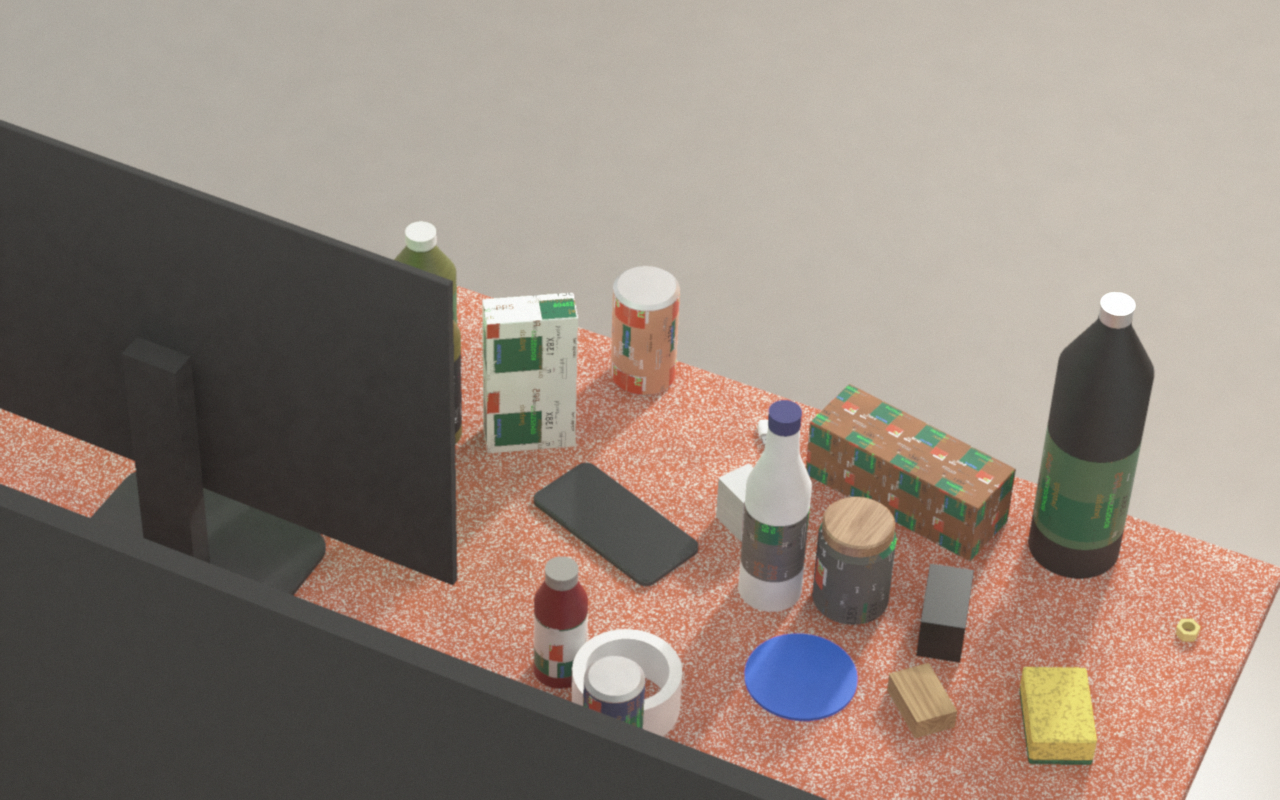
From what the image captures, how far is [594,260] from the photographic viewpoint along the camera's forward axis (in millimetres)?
4186

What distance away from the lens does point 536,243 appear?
4.208 meters

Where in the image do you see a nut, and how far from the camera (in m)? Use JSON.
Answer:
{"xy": [1190, 626], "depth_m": 2.878}

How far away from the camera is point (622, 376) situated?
3.077m

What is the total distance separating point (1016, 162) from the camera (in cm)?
436.7

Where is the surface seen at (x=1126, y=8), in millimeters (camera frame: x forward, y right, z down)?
(4645, 735, -592)

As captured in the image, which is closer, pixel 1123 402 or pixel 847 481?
pixel 1123 402

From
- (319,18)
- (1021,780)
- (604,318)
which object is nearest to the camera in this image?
(1021,780)

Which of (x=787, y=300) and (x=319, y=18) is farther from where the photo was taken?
(x=319, y=18)

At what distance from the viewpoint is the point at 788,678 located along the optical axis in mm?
2816

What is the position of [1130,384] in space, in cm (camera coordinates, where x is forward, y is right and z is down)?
(276.4, 44.1, -1.4)

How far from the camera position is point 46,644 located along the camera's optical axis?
241.9 centimetres

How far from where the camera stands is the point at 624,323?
3.028 m

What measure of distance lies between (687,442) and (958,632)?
14.81 inches

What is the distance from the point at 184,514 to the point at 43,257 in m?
0.273

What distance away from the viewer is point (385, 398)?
8.588 ft

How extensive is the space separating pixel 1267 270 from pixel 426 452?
1.902 meters

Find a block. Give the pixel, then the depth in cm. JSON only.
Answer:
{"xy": [921, 700], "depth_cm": 277.7}

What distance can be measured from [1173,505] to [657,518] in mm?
1132
